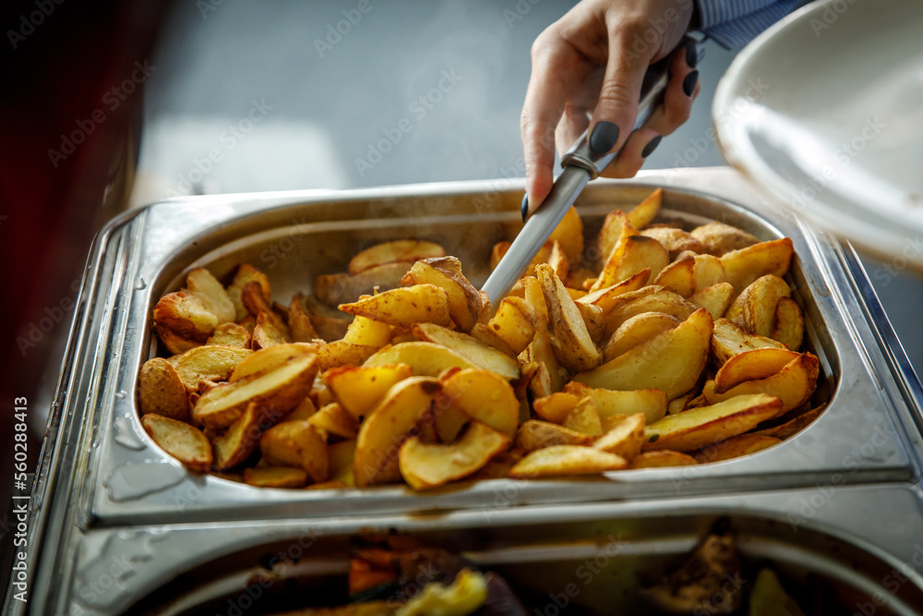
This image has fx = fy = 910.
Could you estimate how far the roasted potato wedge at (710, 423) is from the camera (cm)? 42
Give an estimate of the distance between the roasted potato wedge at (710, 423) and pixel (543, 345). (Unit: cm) 9
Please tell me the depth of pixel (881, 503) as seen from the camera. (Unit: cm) 40
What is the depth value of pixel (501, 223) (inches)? 24
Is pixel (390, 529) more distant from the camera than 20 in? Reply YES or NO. NO
